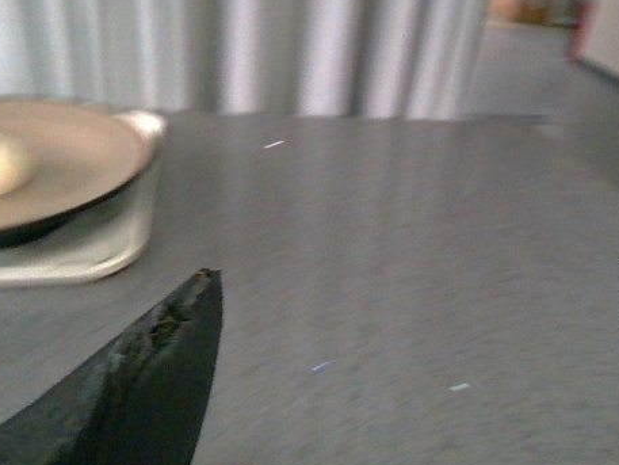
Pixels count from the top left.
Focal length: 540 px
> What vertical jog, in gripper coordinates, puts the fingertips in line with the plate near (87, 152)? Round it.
Down by 15 cm
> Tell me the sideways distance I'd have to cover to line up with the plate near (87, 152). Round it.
Left by 25 cm
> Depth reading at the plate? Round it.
~45 cm
